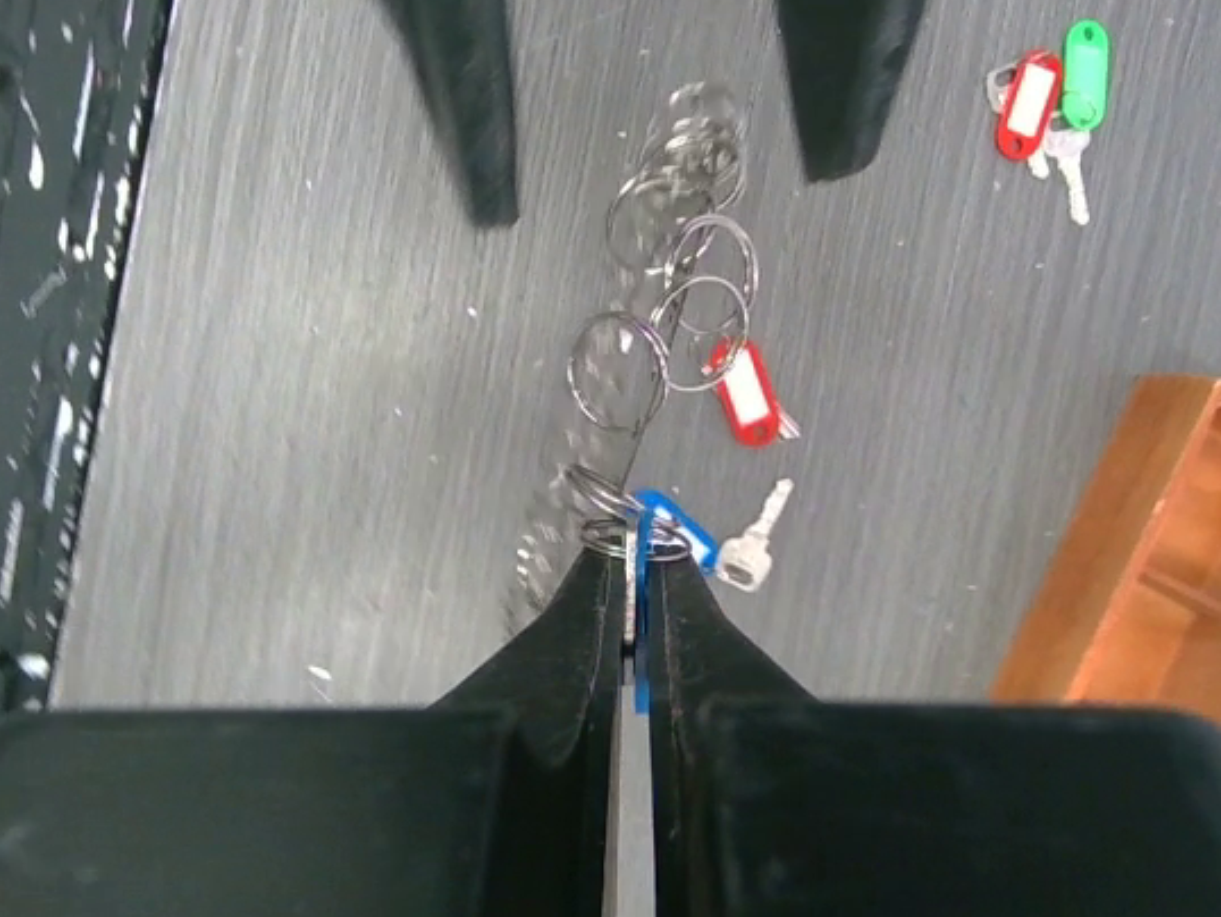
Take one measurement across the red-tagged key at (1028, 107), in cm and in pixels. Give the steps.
Actual span: about 4.9 cm
Edges: (1008, 157), (1051, 52)
Span in the image = sqrt((1051 - 1008)^2 + (157 - 52)^2) = 113 px
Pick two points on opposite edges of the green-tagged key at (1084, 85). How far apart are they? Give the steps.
Actual span: about 5.0 cm
Edges: (1082, 130), (1088, 19)
Span in the image = sqrt((1088 - 1082)^2 + (130 - 19)^2) = 111 px
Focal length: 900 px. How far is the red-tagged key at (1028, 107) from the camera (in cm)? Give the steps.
Distance from the camera = focal length * actual span / span in the image = 900 * 4.9 / 113 = 39.0 cm
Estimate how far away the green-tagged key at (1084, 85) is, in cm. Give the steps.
Distance from the camera = focal length * actual span / span in the image = 900 * 5.0 / 111 = 40.5 cm
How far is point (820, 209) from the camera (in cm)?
38.5
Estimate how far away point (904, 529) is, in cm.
41.0
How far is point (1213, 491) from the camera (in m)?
0.438
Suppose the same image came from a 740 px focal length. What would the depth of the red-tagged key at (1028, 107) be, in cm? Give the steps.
Distance from the camera = focal length * actual span / span in the image = 740 * 4.9 / 113 = 32.1 cm
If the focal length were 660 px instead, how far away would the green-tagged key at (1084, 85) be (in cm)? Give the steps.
Distance from the camera = focal length * actual span / span in the image = 660 * 5.0 / 111 = 29.7 cm
